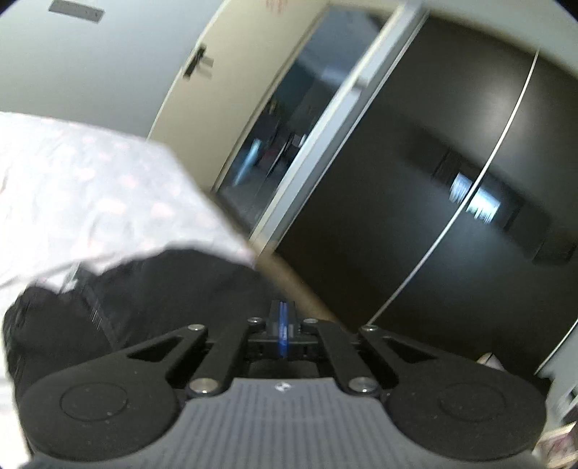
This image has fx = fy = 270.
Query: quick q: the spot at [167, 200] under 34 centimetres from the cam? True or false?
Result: False.
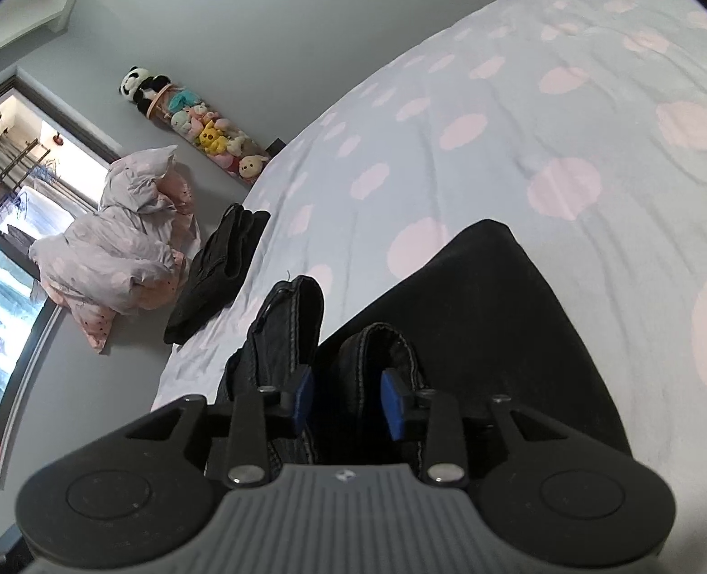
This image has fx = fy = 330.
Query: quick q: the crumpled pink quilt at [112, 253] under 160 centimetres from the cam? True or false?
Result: True.
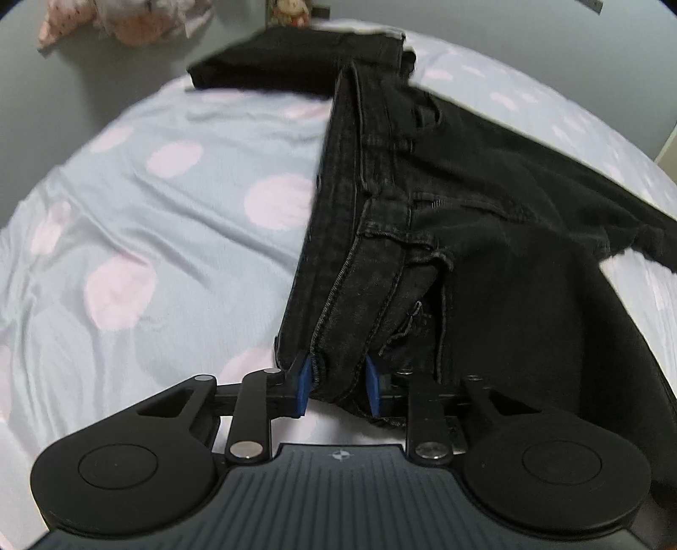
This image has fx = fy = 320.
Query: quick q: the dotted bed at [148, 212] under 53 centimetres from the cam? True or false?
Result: True.
